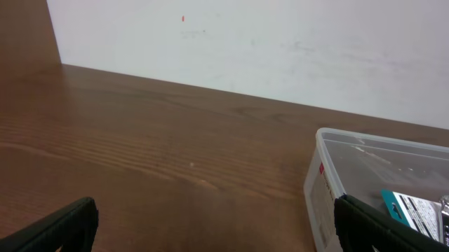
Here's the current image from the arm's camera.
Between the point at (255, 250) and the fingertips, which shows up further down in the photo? the point at (255, 250)
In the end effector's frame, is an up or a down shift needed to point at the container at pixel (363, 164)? down
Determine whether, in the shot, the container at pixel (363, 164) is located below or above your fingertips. above
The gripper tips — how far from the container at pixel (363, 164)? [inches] ~11.8 inches
